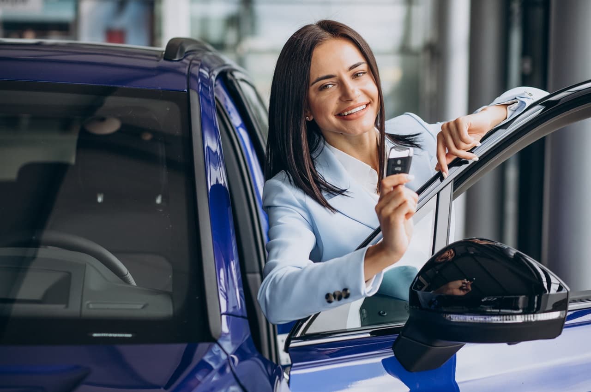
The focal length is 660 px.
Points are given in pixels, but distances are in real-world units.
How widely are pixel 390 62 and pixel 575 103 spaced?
8.81 metres

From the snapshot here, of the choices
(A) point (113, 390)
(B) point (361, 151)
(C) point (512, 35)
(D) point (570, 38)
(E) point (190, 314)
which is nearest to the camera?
(A) point (113, 390)

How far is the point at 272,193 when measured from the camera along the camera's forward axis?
1408mm

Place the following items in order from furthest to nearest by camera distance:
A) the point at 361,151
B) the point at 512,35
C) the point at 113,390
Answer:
the point at 512,35 > the point at 361,151 > the point at 113,390

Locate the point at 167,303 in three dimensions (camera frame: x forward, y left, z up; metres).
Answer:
(1.29, 0.25, -0.21)

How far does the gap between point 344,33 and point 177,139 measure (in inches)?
17.8

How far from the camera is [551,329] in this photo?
1.04 m

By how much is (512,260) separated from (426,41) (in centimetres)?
927

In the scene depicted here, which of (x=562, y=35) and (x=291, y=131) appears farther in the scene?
(x=562, y=35)

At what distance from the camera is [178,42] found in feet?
5.98

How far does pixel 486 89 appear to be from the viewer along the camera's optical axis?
18.4 ft

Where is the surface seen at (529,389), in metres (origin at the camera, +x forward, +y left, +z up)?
(1.24, -0.44, -0.36)

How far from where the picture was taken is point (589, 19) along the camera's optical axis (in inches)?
121

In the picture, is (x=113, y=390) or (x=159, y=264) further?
(x=159, y=264)

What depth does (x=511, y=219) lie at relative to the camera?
664cm

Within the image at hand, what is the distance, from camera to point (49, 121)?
1957mm

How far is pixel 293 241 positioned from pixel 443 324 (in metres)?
0.36

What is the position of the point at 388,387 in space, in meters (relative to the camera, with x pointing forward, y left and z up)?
(1.17, -0.17, -0.34)

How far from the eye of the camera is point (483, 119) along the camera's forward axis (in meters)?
1.40

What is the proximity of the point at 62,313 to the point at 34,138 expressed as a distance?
3.29ft

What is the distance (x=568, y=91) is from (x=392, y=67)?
8.84 m

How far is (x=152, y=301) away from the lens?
4.25 feet
